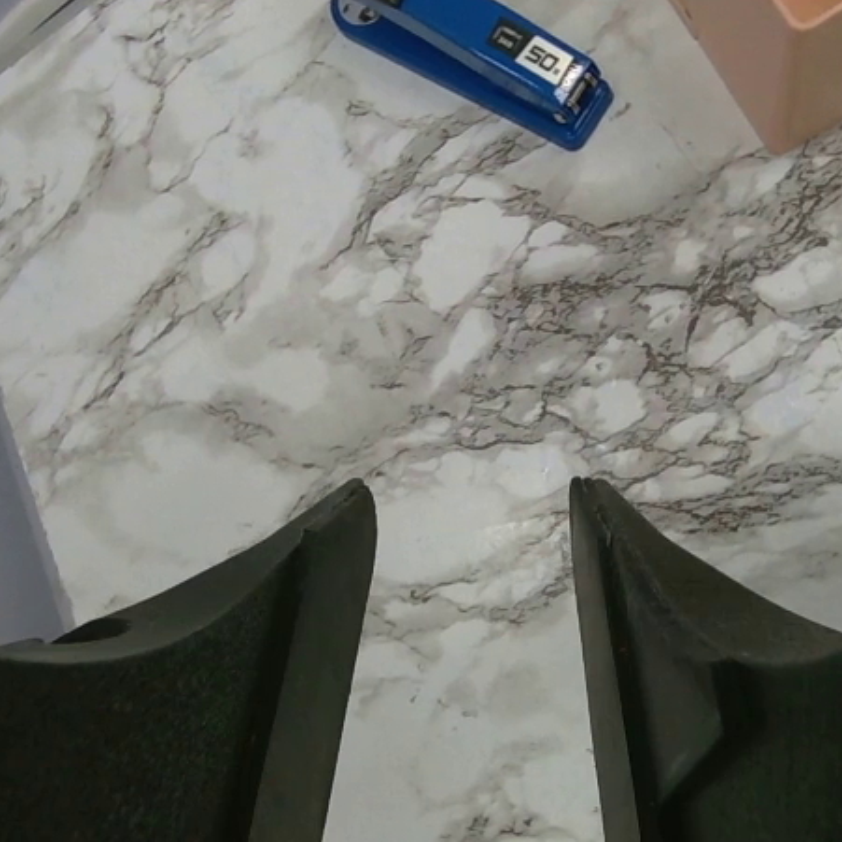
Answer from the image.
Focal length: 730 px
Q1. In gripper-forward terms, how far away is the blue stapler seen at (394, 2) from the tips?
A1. Approximately 9.3 in

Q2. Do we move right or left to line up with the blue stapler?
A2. Left

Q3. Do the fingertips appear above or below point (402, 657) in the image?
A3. Above

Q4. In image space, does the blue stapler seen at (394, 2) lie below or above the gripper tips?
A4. Above

